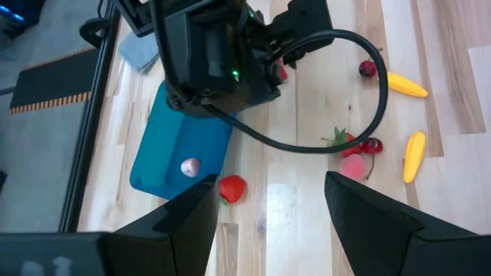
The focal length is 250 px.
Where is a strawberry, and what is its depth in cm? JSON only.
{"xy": [232, 184], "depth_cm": 36.3}
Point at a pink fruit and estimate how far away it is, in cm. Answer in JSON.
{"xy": [351, 165], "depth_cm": 31.0}
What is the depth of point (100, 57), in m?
0.595
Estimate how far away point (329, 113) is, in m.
0.360
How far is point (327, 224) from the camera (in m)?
0.323
